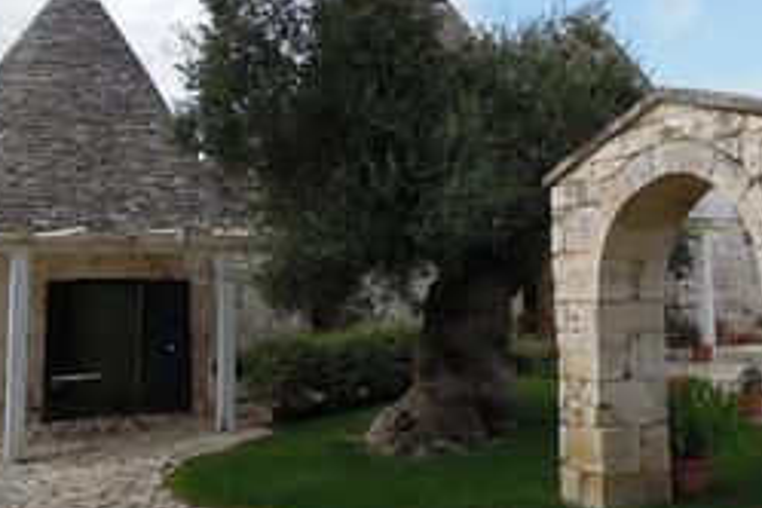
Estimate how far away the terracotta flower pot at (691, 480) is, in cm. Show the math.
Edges: (691, 456), (691, 498)
True span ≈ 33.6 cm
Span in pixels = 498 - 456 = 42 px
Focal length ≈ 980 px
Distance from the camera = focal length · true span / span in pixels = 980 · 33.6 / 42 = 784.0 cm
